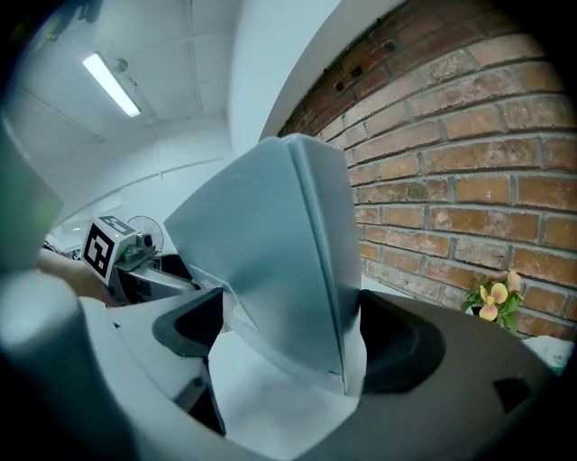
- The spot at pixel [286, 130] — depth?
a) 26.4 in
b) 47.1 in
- a)
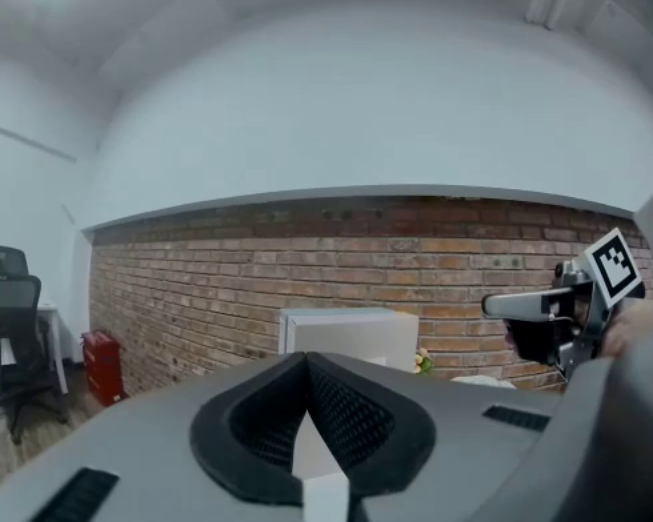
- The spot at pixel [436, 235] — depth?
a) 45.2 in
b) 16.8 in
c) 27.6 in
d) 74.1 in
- c)
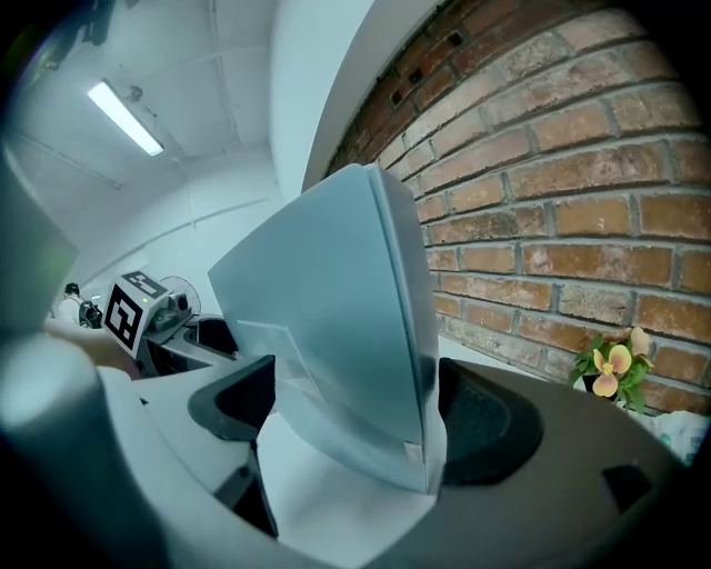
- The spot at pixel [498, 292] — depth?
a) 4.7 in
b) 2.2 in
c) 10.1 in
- c)
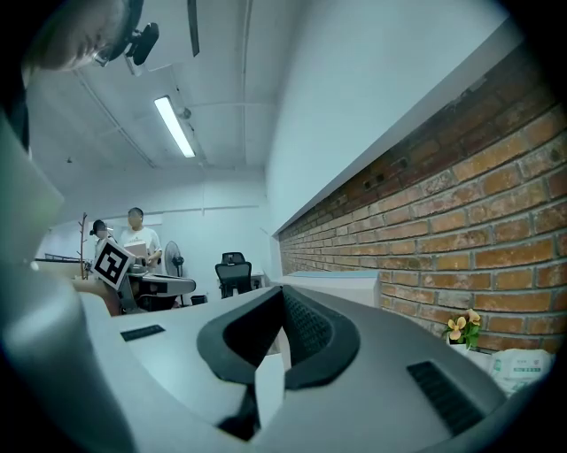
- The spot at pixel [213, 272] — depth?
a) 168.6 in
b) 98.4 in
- b)
